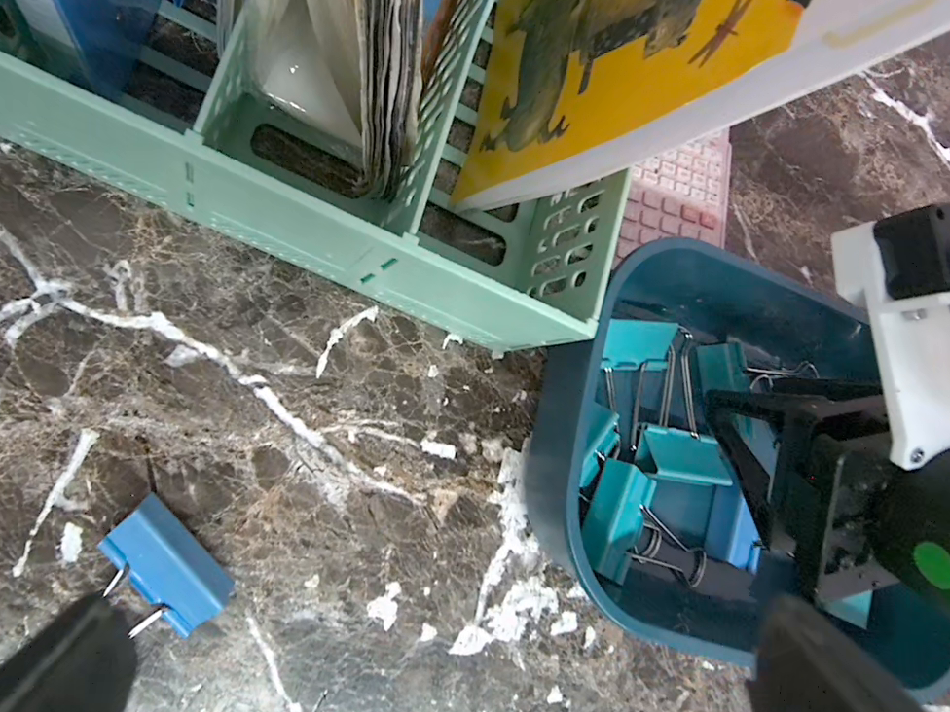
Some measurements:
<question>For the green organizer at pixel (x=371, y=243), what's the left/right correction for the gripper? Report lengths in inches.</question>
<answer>left: 1.0 in</answer>
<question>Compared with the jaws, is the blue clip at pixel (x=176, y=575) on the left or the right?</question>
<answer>left</answer>
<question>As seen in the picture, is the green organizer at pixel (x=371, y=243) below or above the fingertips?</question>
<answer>above</answer>
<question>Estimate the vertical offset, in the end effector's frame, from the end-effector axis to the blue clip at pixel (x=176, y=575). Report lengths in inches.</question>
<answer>down: 5.1 in</answer>
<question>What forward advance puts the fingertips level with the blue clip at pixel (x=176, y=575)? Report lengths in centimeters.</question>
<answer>11.4 cm</answer>
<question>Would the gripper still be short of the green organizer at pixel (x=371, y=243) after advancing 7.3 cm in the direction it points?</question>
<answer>yep</answer>
